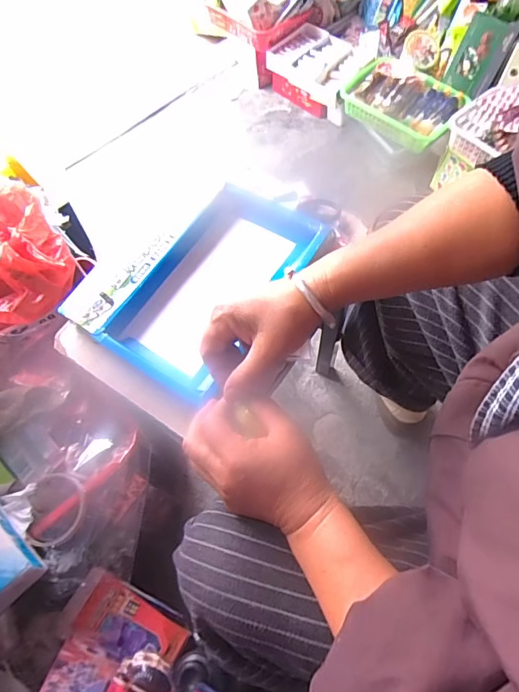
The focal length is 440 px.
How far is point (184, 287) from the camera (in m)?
0.452
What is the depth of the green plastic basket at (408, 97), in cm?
110.5
